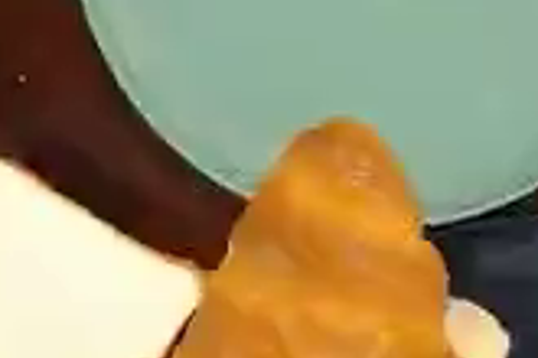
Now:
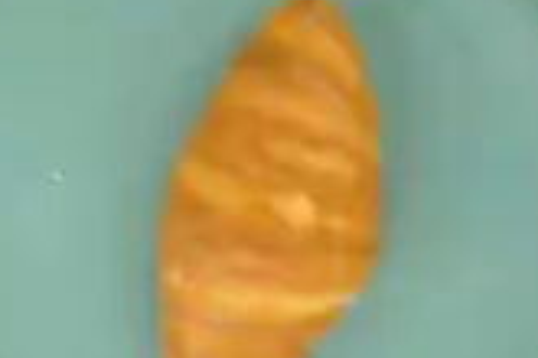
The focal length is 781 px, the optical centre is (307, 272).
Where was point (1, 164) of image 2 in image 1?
out of view
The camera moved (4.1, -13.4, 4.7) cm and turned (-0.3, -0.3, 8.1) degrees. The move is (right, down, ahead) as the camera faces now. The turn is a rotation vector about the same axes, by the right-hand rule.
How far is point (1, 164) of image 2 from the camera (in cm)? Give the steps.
Match in image 1: out of view, so can't triangulate
Estimated depth ≈ 26.2 cm
